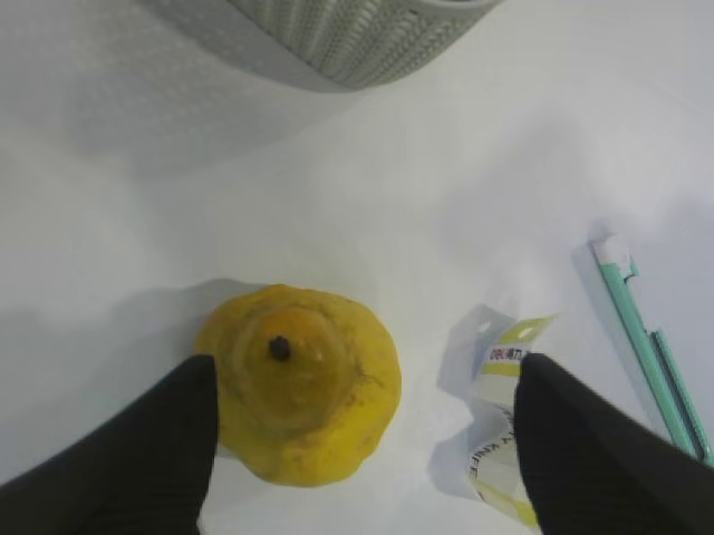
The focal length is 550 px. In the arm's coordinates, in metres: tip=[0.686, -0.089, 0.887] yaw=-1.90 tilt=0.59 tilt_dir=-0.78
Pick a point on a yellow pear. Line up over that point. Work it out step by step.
Yellow pear: pixel (308, 365)
Where the gripper would land: (332, 380)
Gap right in the image: about -0.007 m
Gap up in the image: about 0.005 m
Image right, in the arm's axes = (cos(yaw), sin(yaw)) = (cos(-1.90), sin(-1.90)) = (-0.323, -0.946)
Image up, in the arm's axes = (-sin(yaw), cos(yaw)) = (0.946, -0.323)
Move = gap right * image right + gap up * image up = -0.007 * (-0.323, -0.946) + 0.005 * (0.946, -0.323) = (0.007, 0.005) m
Goal = tip + move = (0.686, -0.089) + (0.007, 0.005) = (0.693, -0.084) m
Distance to move = sqrt(0.007^2 + 0.005^2) = 0.009 m
Lined up before moving (within 0.02 m)? 0.009 < 0.02, so yes
